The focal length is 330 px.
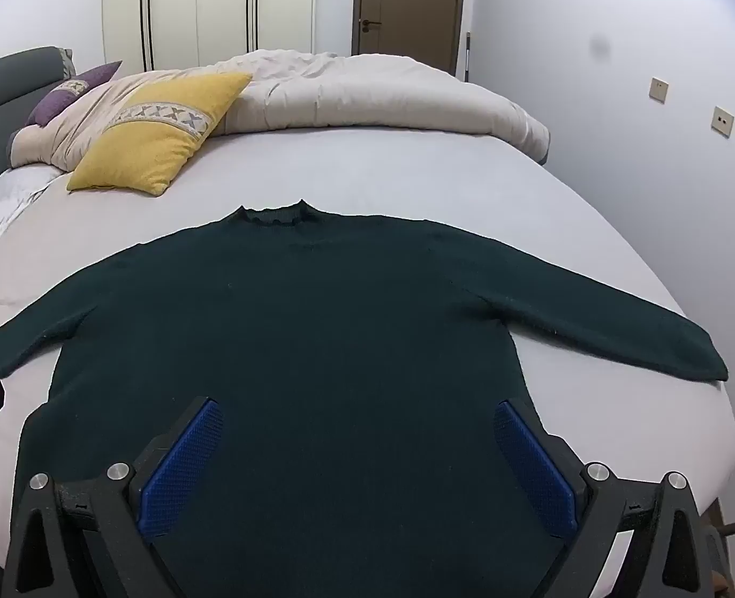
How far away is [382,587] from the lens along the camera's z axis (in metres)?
0.15

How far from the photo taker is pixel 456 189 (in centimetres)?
58.4

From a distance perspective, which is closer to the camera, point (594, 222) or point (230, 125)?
point (594, 222)

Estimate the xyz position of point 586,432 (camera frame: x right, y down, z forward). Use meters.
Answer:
(0.215, 0.127, 0.250)

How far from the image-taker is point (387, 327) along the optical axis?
324 mm

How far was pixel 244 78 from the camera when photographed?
2.182 feet

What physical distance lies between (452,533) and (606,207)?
4.802ft

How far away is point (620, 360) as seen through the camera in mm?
309

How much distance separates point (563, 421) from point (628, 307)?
0.794 ft

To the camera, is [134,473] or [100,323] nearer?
[134,473]

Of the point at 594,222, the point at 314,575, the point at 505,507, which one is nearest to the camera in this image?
the point at 314,575

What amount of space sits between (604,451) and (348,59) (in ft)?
4.48

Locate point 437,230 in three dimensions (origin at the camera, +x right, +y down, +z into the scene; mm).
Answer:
(102, -99, 466)

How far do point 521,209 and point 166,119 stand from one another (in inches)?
30.65

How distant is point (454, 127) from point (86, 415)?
1.01m

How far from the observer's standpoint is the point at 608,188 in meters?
1.07

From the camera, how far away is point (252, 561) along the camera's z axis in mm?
159

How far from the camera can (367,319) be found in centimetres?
33.0

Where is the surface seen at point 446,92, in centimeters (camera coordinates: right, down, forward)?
(23.2, -59.4, 79.7)

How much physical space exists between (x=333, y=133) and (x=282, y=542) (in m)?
0.86

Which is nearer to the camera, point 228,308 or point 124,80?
point 228,308

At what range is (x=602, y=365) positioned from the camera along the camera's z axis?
307mm

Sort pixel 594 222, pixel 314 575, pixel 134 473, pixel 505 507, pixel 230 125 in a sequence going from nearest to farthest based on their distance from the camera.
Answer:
1. pixel 134 473
2. pixel 314 575
3. pixel 505 507
4. pixel 594 222
5. pixel 230 125
